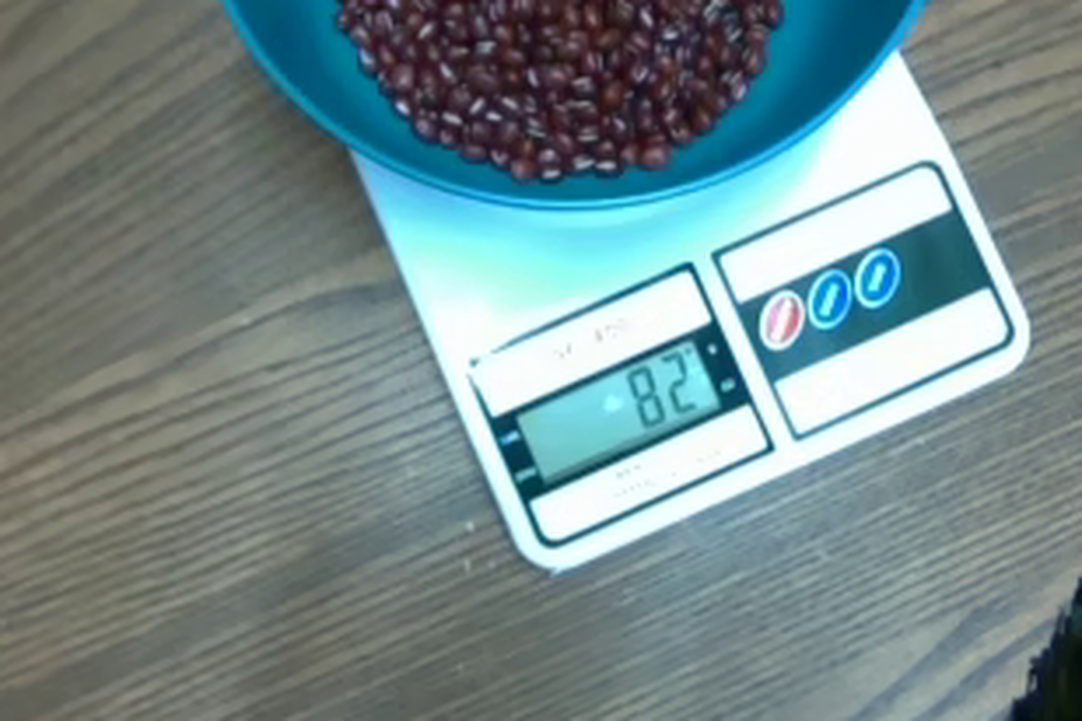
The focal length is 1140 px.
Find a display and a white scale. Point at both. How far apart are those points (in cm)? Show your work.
Display: pixel (632, 407), depth ~ 30.8 cm
White scale: pixel (688, 341), depth ~ 31.0 cm
Difference across the image ~ 2.4 cm
Depth difference = 31.0 - 30.8 = 0.2 cm
Straight-line distance = sqrt(difference across the image**2 + depth difference**2) = sqrt(2.4**2 + 0.2**2) = 2.4 cm
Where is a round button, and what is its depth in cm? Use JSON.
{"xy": [835, 288], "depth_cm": 31.1}
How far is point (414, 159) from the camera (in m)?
0.282
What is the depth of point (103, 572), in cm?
32.2
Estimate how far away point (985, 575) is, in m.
0.313
